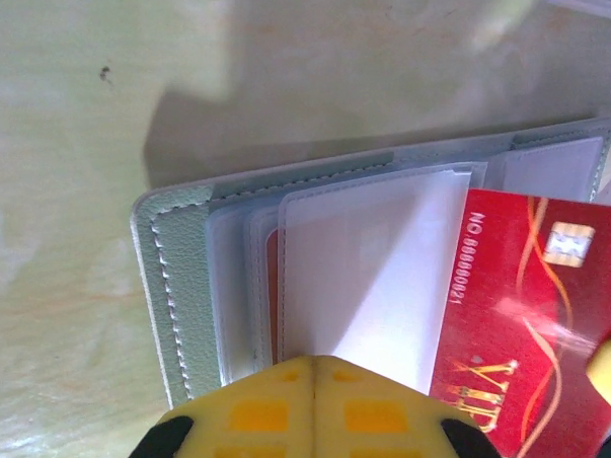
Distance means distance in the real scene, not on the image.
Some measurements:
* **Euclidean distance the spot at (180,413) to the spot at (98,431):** 1.2 inches.
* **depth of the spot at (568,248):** 3.7 inches.
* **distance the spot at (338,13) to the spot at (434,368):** 4.0 inches.
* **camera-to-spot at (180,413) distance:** 2.6 inches.
